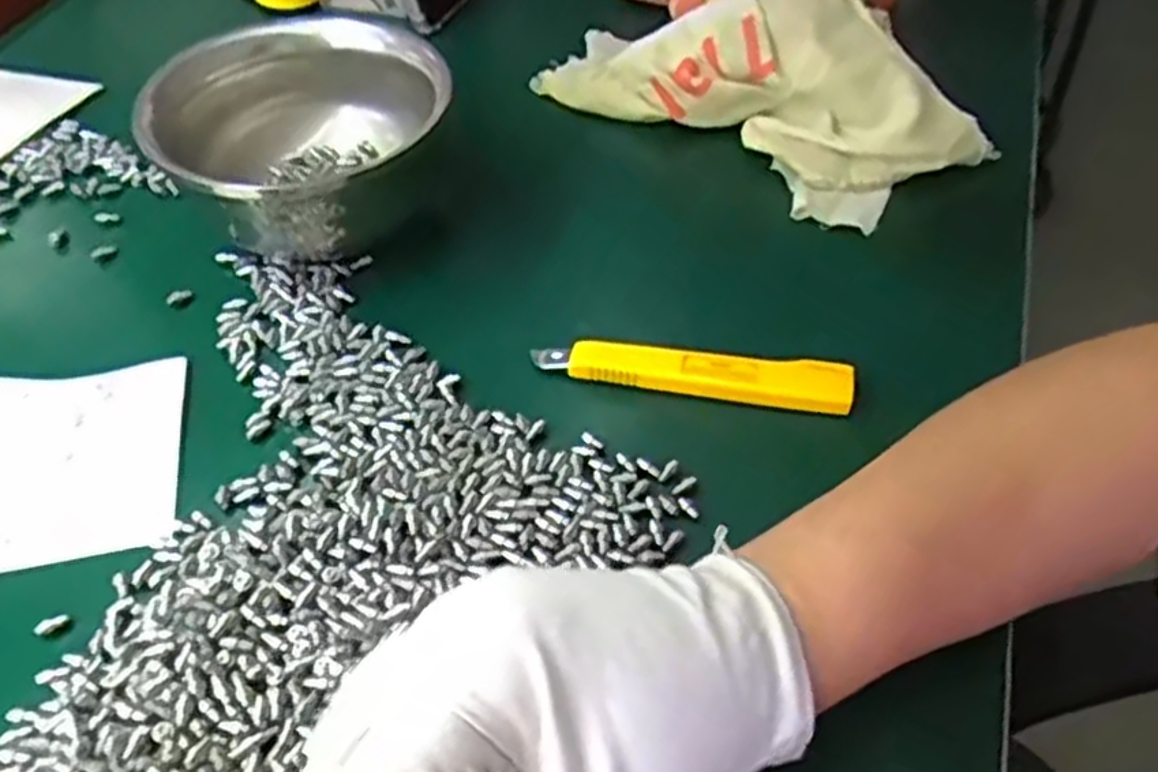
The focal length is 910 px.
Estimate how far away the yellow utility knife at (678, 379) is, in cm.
36.8
